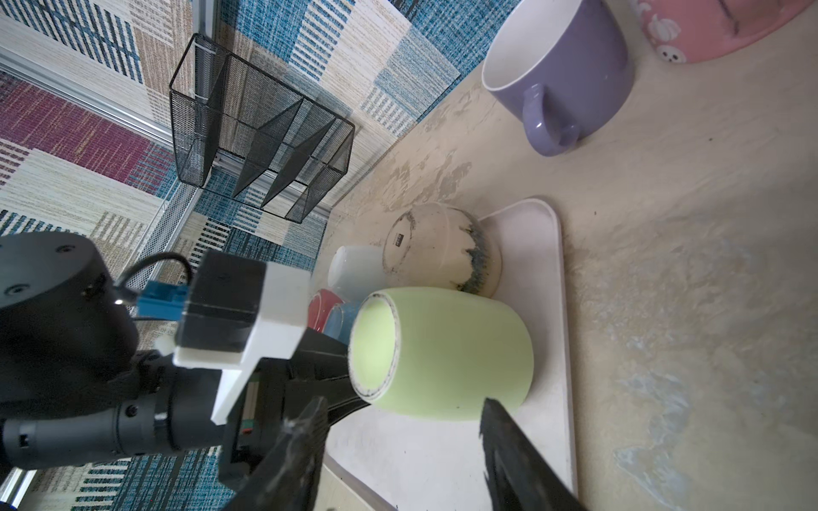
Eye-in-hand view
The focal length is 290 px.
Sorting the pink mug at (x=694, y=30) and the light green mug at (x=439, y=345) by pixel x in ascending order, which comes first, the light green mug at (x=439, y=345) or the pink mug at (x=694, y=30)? The light green mug.
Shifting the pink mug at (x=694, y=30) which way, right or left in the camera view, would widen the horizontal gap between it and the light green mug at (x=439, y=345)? Right.
